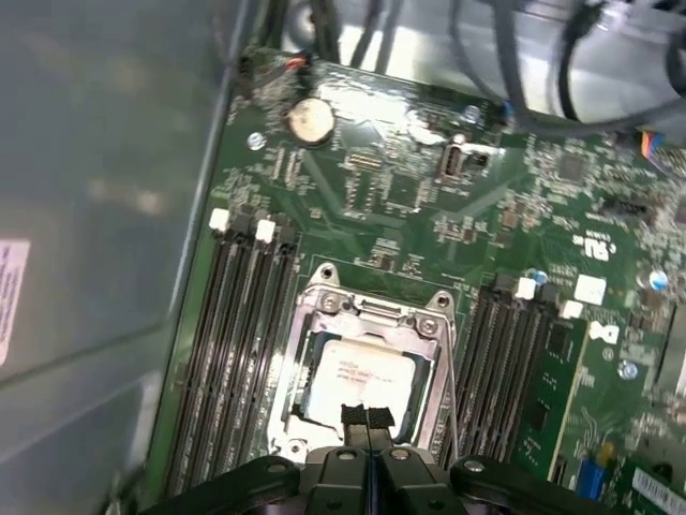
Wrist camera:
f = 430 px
Report the depth value at the green motherboard at column 407, row 193. No need to be exact. Answer: 200 mm
Find the distance between the round coin cell battery at column 311, row 120 and the camera. No need to be exact. Answer: 193 mm
Is pixel column 466, row 494 or the cpu at column 354, row 370 the nearer one? Answer: Pixel column 466, row 494
